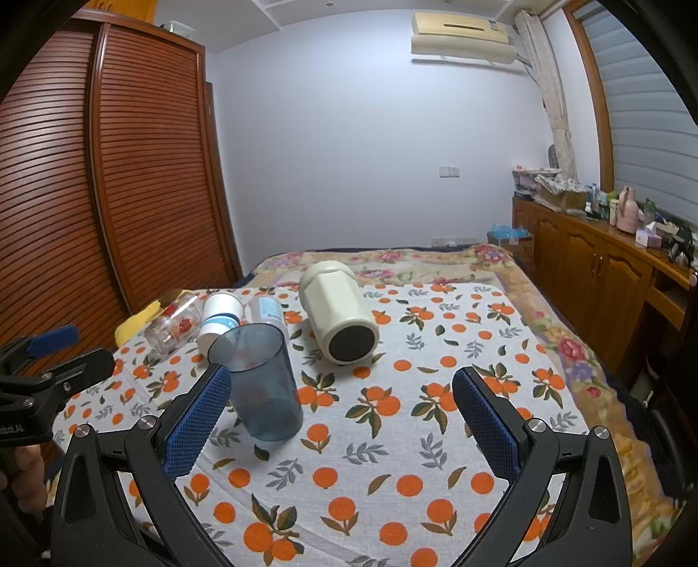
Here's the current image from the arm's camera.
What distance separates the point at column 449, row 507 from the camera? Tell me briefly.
Roughly 5.6 in from the viewpoint.

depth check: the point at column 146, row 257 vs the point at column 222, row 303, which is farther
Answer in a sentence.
It would be the point at column 146, row 257.

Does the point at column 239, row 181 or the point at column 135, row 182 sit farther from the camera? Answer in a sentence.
The point at column 239, row 181 lies farther out.

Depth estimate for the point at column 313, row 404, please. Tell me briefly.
About 10.4 in.

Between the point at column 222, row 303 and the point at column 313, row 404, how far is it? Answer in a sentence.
I get 8.0 in.

